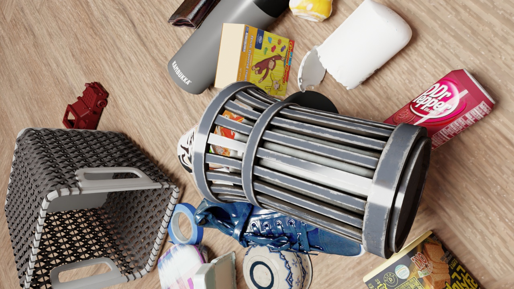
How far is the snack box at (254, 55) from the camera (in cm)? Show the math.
Opposite edges: (218, 55), (290, 65)
Actual size parallel to the image plane ≈ 11.0 cm
Size in the image = sqrt((290 - 218)^2 + (65 - 55)^2) = 73 px
Focal length ≈ 370 px
Distance = focal length * actual size / size in the image = 370 * 11.0 / 73 = 55.8 cm
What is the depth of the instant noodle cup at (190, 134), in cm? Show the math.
Opposite edges: (177, 152), (237, 152)
Actual size parallel to the image plane ≈ 10.2 cm
Size in the image = 237 - 177 = 60 px
Distance = focal length * actual size / size in the image = 370 * 10.2 / 60 = 62.9 cm
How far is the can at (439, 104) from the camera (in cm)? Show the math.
Opposite edges: (388, 123), (464, 69)
Actual size parallel to the image plane ≈ 11.1 cm
Size in the image = sqrt((464 - 388)^2 + (123 - 69)^2) = 93 px
Distance = focal length * actual size / size in the image = 370 * 11.1 / 93 = 44.2 cm
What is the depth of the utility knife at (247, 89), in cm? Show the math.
Opposite edges: (219, 92), (281, 99)
Actual size parallel to the image plane ≈ 10.7 cm
Size in the image = sqrt((281 - 219)^2 + (99 - 92)^2) = 62 px
Distance = focal length * actual size / size in the image = 370 * 10.7 / 62 = 63.9 cm
